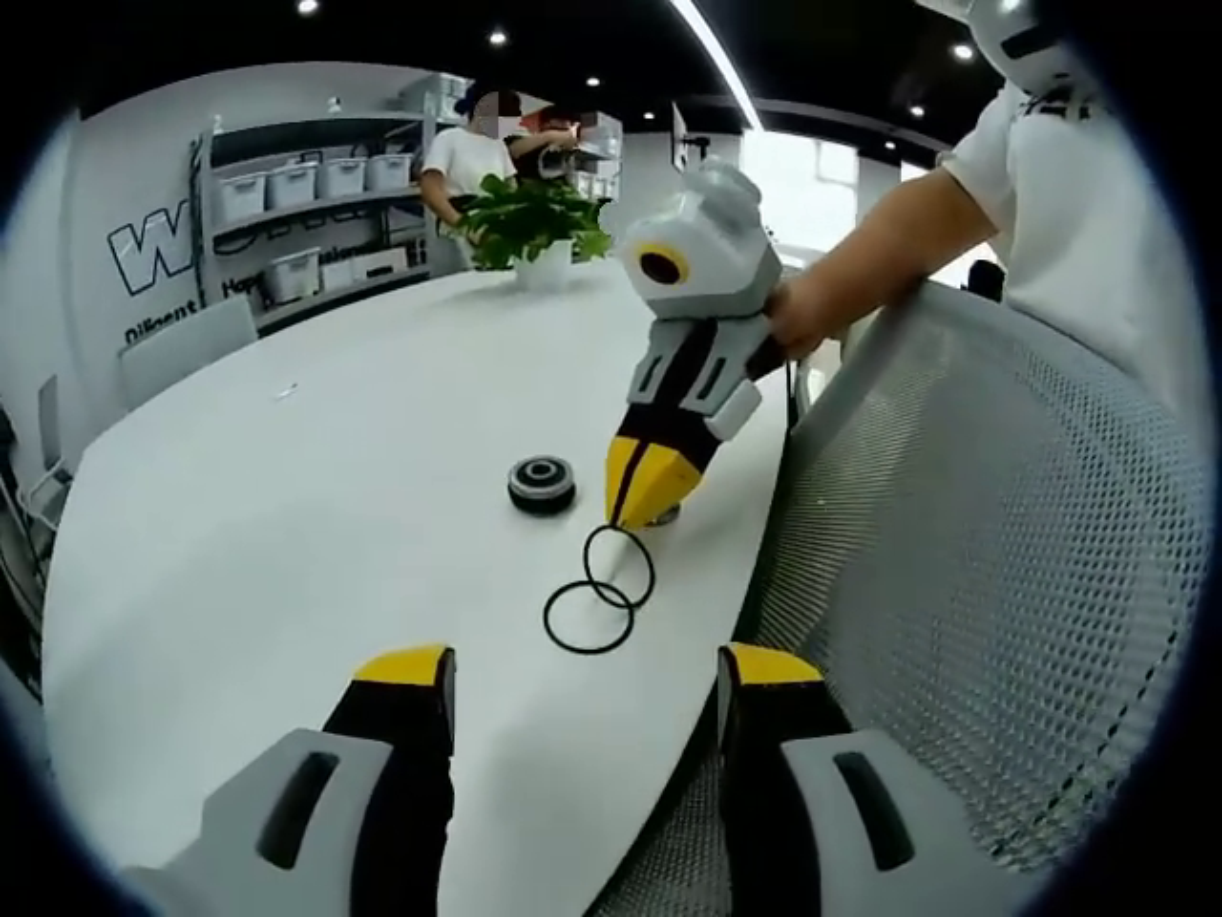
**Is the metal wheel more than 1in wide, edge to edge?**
Yes.

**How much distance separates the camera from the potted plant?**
Somewhere near 30.3in.

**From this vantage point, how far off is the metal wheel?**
Estimated at 9.7in.

